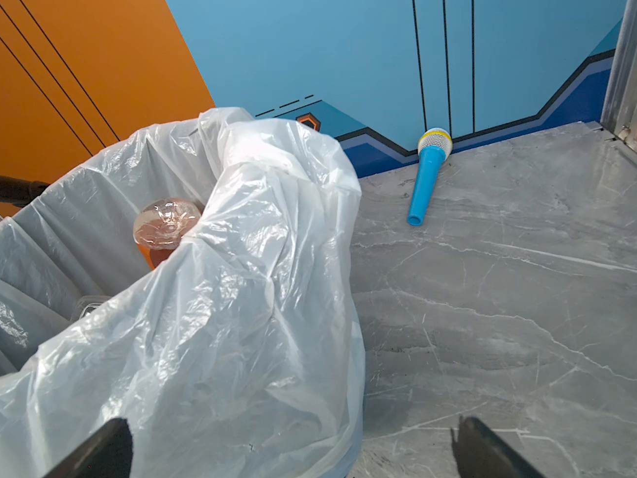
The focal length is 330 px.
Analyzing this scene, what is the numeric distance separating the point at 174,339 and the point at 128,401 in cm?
2.7

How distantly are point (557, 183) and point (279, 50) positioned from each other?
0.420m

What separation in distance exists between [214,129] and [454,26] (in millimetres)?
407

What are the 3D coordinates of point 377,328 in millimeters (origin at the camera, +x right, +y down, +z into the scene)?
(66, 97, 387)

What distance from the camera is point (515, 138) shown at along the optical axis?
55.1cm

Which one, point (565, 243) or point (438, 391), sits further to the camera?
point (565, 243)

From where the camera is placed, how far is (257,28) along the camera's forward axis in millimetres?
476

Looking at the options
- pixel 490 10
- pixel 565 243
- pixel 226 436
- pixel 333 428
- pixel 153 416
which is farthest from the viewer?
pixel 490 10

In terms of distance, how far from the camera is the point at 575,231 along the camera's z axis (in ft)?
1.320

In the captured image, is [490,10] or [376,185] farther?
[376,185]

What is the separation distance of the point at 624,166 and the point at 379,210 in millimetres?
301

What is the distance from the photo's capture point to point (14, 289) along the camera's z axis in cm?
22.6

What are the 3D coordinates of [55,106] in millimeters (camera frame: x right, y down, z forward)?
(-461, -217, 544)

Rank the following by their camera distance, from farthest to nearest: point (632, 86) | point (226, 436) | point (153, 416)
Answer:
point (632, 86) → point (226, 436) → point (153, 416)

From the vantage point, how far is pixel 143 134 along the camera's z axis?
0.902ft

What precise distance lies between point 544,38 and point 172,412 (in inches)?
23.93

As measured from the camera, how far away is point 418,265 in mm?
433

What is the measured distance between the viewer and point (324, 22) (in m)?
0.473

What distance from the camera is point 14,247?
235 mm

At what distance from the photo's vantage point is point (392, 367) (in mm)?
350

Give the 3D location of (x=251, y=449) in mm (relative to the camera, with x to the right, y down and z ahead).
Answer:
(-32, 94, 153)

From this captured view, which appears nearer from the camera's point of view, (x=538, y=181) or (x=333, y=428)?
(x=333, y=428)

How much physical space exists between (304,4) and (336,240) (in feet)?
1.422
